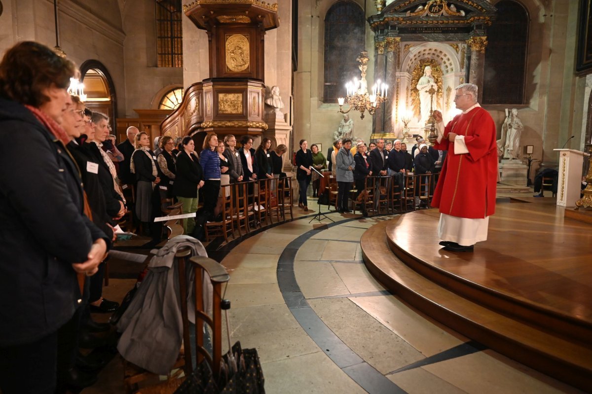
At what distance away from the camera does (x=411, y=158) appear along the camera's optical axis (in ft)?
31.4

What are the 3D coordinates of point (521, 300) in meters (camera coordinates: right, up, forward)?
(1.61, -0.74, 2.66)

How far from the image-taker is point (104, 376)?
222cm

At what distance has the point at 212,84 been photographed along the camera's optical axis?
8055 mm

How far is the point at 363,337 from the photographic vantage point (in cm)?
275

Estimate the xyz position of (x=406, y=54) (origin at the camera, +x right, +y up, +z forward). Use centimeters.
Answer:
(453, 583, 1522)

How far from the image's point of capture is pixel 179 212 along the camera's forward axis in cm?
323

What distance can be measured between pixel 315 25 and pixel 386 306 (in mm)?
14848

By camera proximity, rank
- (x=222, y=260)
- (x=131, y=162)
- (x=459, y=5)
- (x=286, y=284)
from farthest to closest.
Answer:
(x=459, y=5) → (x=131, y=162) → (x=222, y=260) → (x=286, y=284)

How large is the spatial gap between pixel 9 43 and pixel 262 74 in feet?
21.4

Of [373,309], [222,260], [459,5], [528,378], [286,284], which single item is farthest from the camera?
[459,5]

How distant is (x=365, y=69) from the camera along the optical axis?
11602mm

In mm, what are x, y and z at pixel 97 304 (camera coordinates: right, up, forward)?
(-1611, -875, 3025)

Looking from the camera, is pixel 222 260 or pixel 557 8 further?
pixel 557 8

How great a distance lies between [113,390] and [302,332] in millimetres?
1293

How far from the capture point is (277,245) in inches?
211

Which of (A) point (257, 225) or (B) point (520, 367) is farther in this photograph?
(A) point (257, 225)

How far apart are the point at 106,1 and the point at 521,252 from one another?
51.5 ft

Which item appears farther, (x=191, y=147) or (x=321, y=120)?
(x=321, y=120)

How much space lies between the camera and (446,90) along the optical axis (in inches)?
611

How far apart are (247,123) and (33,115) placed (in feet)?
22.9

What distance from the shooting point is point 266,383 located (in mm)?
2182

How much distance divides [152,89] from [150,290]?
14.8 m
